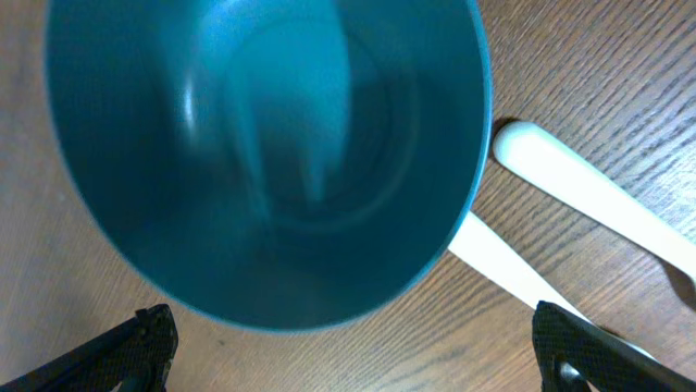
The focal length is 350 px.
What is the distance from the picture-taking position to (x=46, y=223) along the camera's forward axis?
0.829 feet

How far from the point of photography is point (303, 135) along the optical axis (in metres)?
0.186

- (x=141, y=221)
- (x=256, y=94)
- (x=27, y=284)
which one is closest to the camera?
(x=141, y=221)

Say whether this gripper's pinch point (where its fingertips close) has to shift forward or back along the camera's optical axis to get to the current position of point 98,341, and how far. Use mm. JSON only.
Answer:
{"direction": "back", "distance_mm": 21}

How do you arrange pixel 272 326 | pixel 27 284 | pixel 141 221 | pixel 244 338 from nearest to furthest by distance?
pixel 272 326 → pixel 141 221 → pixel 244 338 → pixel 27 284

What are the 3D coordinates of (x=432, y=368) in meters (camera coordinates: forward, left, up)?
(0.207, -0.052, -0.102)

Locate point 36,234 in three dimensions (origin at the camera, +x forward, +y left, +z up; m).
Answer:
(0.258, 0.228, -0.029)

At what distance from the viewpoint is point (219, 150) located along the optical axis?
0.196m

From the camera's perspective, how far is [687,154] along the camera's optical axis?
149mm

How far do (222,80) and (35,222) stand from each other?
0.631ft

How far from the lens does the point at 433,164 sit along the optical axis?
0.476ft

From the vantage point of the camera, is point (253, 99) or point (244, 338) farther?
point (244, 338)

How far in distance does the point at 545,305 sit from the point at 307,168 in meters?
0.131

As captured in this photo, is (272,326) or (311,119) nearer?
(272,326)

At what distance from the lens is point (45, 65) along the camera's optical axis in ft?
0.446

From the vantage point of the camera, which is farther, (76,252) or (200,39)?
(76,252)

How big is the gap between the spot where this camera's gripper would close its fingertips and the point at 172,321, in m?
0.048

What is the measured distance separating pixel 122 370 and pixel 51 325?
0.286 m

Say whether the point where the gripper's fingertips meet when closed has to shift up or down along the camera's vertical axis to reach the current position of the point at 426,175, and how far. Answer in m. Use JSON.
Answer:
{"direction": "up", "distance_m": 0.043}

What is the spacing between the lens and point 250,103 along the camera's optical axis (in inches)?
7.40

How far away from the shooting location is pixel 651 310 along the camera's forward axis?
169 mm

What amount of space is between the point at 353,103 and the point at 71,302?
267 mm

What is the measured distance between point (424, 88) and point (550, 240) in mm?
97

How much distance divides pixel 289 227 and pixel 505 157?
0.375 feet

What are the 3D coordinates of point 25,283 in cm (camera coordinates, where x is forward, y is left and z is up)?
(27.6, 25.2, -7.0)

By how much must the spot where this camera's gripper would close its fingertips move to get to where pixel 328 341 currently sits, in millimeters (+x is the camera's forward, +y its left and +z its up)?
(125, 10, -56)

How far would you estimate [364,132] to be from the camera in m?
0.177
